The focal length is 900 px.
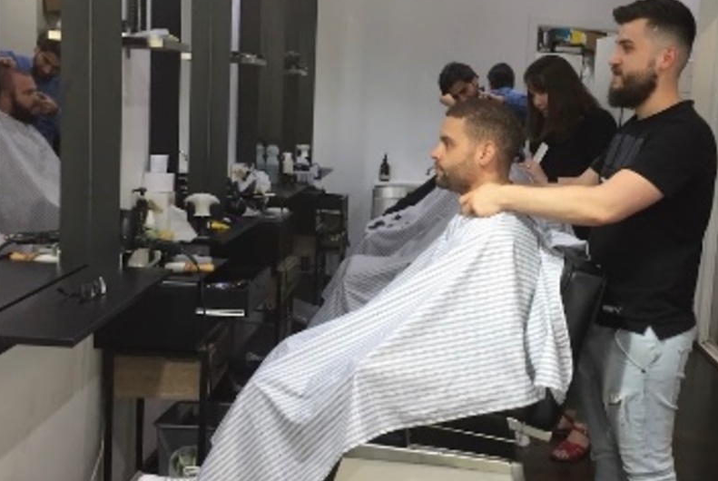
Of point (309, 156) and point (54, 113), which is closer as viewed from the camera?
point (54, 113)

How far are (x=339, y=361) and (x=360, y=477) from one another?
26 centimetres

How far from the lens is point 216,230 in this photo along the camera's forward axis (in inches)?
123

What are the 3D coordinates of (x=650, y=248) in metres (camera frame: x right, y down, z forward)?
(0.66, 0.02, 2.04)

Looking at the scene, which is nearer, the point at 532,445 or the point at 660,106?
the point at 660,106

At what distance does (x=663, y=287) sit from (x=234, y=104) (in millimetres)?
2738

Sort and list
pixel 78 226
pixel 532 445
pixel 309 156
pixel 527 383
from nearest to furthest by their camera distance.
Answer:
1. pixel 527 383
2. pixel 78 226
3. pixel 532 445
4. pixel 309 156

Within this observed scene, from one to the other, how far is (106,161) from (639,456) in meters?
1.53

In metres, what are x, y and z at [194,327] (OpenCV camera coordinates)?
(-0.43, 0.23, 2.36)

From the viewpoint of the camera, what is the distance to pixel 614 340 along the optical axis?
208 centimetres

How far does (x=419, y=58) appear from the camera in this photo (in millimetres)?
6684

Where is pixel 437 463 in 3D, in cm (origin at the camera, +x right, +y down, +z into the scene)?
(18, 50, 203)

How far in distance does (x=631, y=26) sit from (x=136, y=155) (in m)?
1.63

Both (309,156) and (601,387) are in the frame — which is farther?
(309,156)

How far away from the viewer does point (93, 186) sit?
7.74 ft

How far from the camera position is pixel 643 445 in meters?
2.04

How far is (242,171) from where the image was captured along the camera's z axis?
4119 mm

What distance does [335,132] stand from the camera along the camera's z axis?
21.9 ft

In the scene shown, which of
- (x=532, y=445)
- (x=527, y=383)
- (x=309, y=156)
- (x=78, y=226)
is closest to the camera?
(x=527, y=383)

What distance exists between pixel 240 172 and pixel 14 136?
209cm

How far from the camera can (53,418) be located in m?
2.21

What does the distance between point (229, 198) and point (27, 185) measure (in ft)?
5.19

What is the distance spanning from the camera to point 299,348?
2069mm
